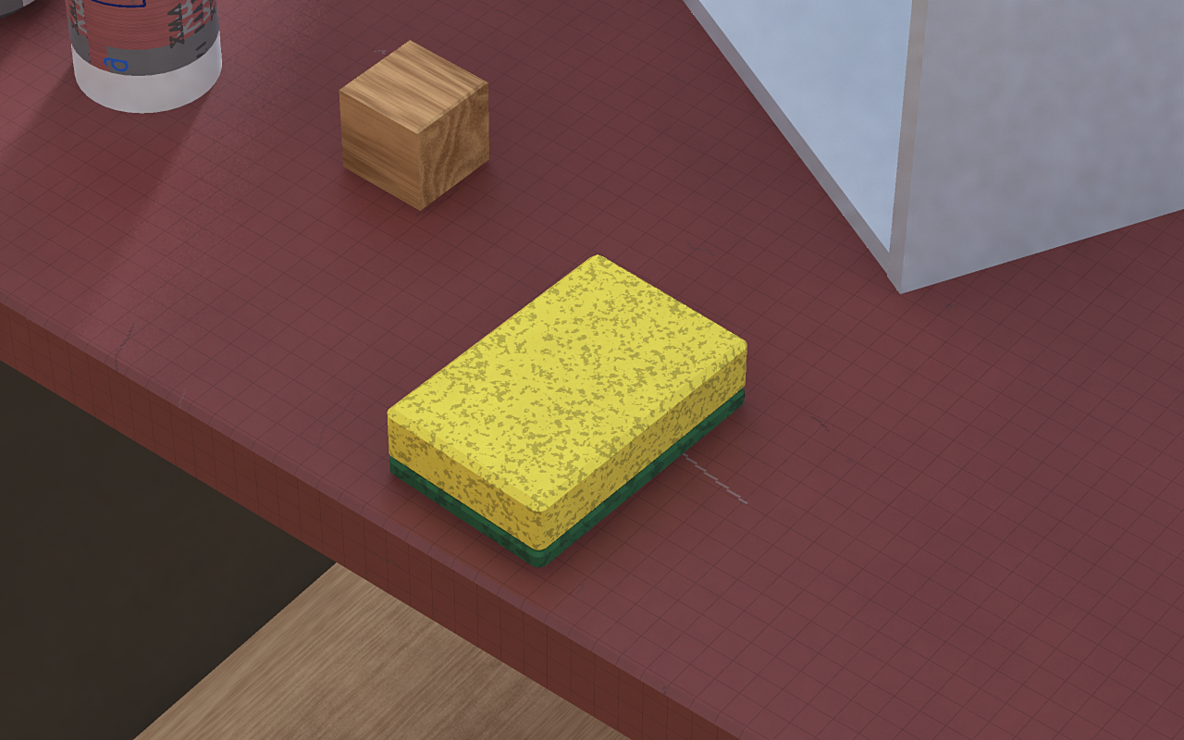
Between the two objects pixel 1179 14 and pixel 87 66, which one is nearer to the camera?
pixel 1179 14

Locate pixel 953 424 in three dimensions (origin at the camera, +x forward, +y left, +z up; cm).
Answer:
(97.9, -10.3, -1.5)

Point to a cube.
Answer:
(414,124)

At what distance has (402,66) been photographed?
104.3 centimetres

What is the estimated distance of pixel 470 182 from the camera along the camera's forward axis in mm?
1053

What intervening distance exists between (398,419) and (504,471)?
36mm

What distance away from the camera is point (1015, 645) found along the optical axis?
91.8 cm

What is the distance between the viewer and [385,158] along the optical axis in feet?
3.411

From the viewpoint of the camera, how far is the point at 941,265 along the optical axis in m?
1.017

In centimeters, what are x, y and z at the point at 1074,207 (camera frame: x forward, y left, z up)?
(102.6, -14.4, 4.9)

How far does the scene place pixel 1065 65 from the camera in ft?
3.225

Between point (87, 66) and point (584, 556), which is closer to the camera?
point (584, 556)

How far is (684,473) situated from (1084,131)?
6.28 inches

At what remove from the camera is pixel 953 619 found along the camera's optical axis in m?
0.925

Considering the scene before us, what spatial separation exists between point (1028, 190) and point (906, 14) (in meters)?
0.113

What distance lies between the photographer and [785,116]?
106.5cm

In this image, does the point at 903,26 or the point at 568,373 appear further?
the point at 903,26

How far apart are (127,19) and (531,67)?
0.430 feet
